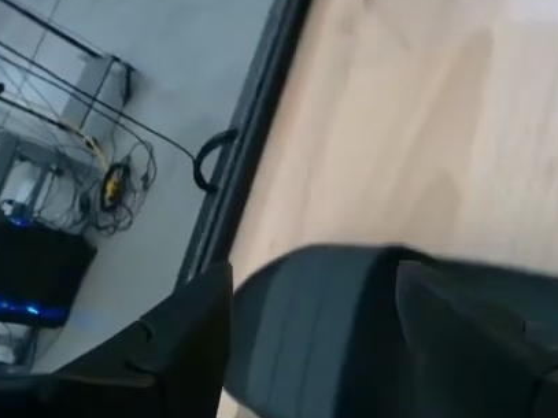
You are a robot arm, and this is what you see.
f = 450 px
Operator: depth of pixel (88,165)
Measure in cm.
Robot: That's 255.4 centimeters.
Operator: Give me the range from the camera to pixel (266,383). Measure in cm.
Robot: Its depth is about 19.9 centimeters.
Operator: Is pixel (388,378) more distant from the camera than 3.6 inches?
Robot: yes
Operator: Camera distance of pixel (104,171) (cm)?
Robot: 247.9 centimeters or so.
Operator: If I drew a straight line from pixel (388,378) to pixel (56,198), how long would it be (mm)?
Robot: Just about 2668 millimeters.
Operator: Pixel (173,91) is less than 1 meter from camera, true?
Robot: no
